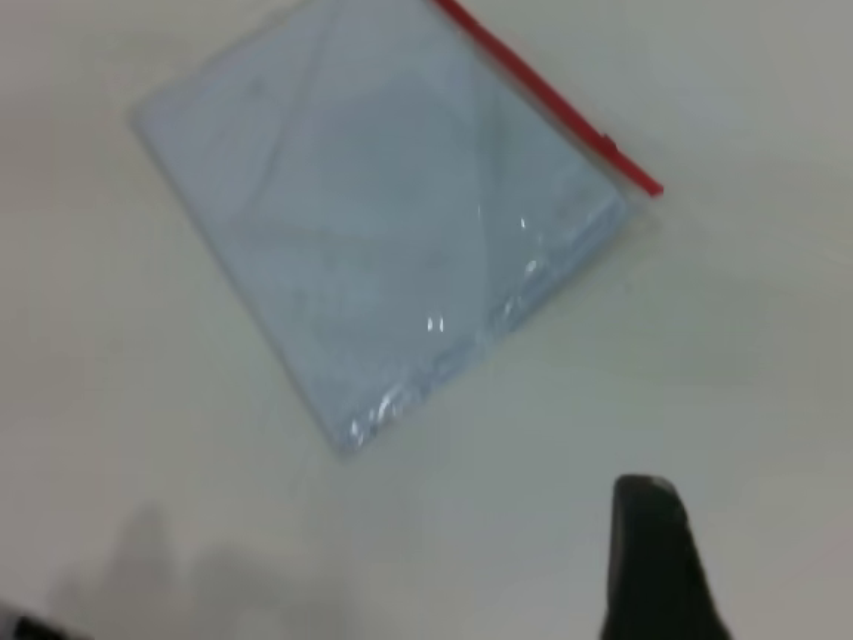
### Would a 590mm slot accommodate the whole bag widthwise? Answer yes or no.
Yes

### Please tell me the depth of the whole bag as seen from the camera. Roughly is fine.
564mm

